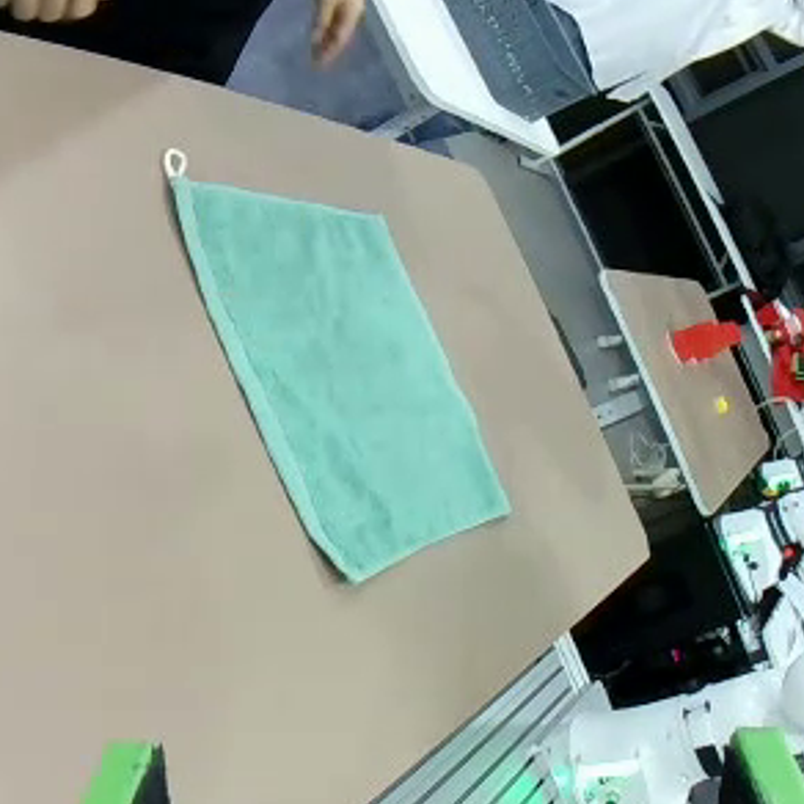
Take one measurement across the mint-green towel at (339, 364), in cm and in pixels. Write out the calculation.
Real span: about 32.6 cm
Opposite edges: (263, 197), (423, 547)
Span in the image = sqrt((423 - 263)^2 + (547 - 197)^2) = 385 px
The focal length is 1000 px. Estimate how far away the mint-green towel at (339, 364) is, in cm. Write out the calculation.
Depth = focal length * real span / span in the image = 1000 * 32.6 / 385 = 84.7 cm
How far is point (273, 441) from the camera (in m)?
0.704
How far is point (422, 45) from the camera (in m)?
1.472
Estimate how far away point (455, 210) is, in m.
1.192
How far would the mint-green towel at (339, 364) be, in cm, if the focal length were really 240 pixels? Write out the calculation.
Depth = focal length * real span / span in the image = 240 * 32.6 / 385 = 20.3 cm
